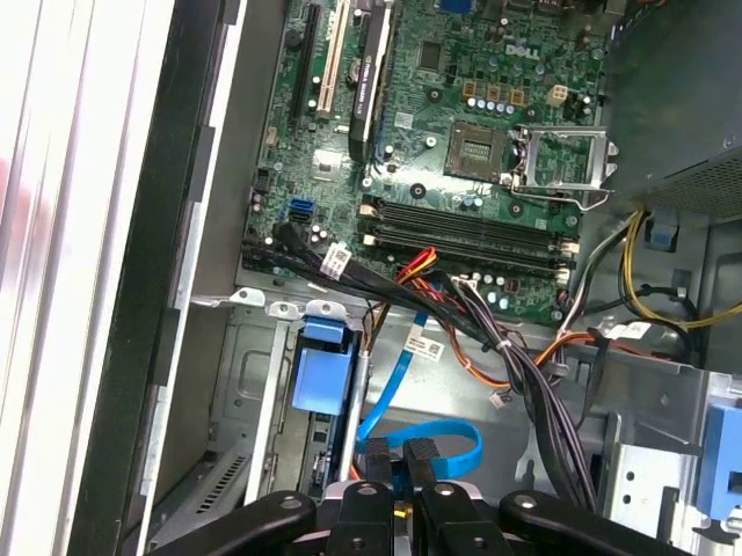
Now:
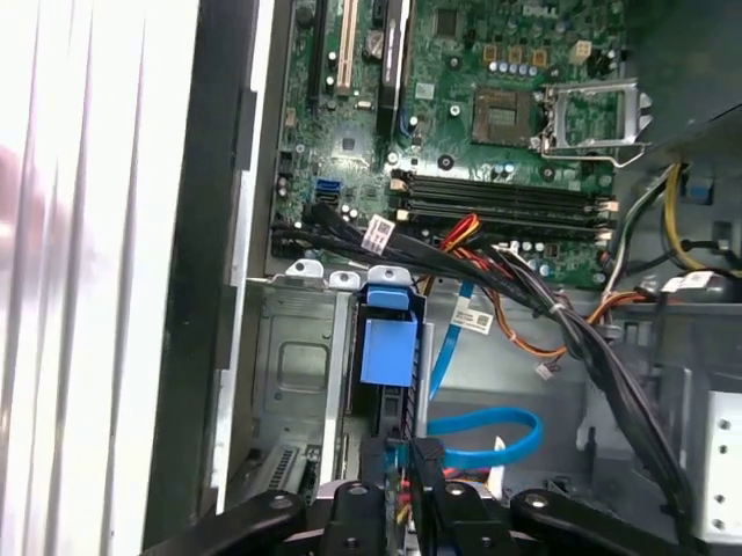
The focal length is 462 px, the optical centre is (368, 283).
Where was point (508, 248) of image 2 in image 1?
[468, 280]
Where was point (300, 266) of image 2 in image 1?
[244, 294]
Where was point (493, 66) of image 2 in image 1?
[471, 102]
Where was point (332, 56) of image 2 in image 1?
[316, 79]
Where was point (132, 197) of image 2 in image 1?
[115, 199]
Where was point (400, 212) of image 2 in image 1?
[367, 237]
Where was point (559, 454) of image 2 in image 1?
[505, 481]
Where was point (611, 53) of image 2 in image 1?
[587, 99]
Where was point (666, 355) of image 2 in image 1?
[605, 397]
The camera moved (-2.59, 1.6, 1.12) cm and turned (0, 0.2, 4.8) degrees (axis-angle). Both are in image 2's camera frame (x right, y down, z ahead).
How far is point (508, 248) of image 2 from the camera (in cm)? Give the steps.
Match in image 1: (468, 280)
Lens distortion: small
With the camera's turn undone = (468, 280) rotated by (0, -0.2, -4.8) degrees = (466, 272)
Disparity in x = 466 - 508 = -42 px
Pixels from centre = 466 - 368 = 98 px
Depth = (focal length × move right - pixels from centre × move ahead) / disparity = (462 × (-2.59) - 98 × 1.12) / (-42) = (-1196.58 - 109.76) / (-42) = -1306.34 / (-42) = 31.1 cm
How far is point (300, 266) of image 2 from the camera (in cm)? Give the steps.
Match in image 1: (244, 294)
Lens distortion: small
With the camera's turn undone = (244, 294) rotated by (0, -0.2, -4.8) degrees = (244, 304)
Disparity in x = 244 - 300 = -56 px
Pixels from centre = 244 - 368 = -124 px
Depth = (focal length × move right - pixels from centre × move ahead) / disparity = (462 × (-2.59) - (-124) × 1.12) / (-56) = (-1196.58 - (-138.88)) / (-56) = -1057.7 / (-56) = 18.9 cm
